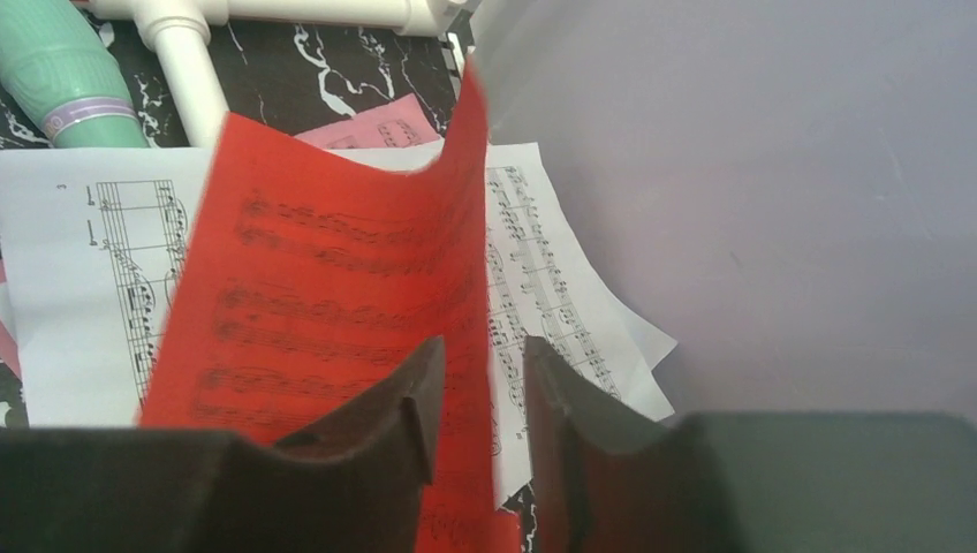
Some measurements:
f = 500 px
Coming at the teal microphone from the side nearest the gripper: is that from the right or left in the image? Right
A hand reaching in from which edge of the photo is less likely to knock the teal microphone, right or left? Right
